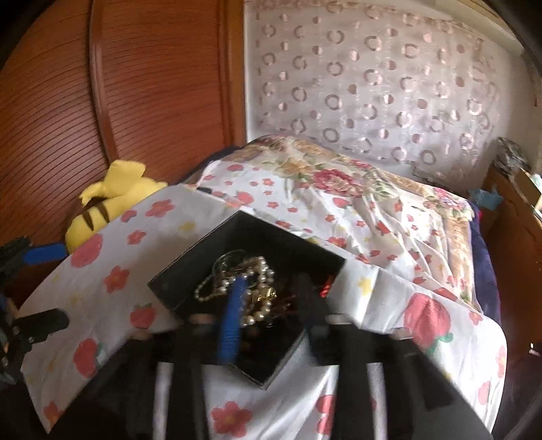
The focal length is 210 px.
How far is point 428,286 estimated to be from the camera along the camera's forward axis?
36.6 centimetres

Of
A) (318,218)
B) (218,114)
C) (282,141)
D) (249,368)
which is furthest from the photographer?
(282,141)

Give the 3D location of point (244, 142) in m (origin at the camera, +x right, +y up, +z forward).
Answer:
(-0.282, 0.940, 2.145)

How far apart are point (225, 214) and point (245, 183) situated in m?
0.560

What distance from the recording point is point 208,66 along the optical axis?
0.805 metres

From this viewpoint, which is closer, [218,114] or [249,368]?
[249,368]

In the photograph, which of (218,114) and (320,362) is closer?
(320,362)

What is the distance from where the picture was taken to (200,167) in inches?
40.29

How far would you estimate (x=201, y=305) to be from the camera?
0.657 ft

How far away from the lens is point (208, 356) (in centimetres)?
6.3

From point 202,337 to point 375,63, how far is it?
1.951m

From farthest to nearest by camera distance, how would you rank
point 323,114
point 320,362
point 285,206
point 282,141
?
point 323,114 → point 282,141 → point 285,206 → point 320,362

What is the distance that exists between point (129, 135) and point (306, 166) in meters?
0.849

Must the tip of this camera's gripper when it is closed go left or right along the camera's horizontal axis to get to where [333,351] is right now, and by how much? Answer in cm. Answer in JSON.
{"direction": "right", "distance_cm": 2.2}

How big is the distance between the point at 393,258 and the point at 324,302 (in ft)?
1.723

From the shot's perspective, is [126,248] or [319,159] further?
[319,159]

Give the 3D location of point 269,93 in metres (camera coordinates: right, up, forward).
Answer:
(0.000, 1.332, 1.755)

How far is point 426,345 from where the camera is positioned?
0.152m

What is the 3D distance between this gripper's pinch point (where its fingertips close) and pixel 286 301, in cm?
6.4

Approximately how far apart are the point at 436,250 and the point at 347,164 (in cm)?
69.7

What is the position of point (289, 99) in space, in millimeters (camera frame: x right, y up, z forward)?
(184, 1232, 1716)

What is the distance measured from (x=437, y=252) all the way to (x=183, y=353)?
80.4 cm

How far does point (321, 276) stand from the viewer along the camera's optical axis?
19.2 cm

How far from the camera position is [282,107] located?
5.908 feet

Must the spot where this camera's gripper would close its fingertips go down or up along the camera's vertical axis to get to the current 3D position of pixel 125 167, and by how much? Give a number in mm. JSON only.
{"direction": "up", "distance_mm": 214}

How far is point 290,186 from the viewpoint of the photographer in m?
0.897

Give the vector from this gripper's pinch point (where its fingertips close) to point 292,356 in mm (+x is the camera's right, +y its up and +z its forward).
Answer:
(20, -81, 35)
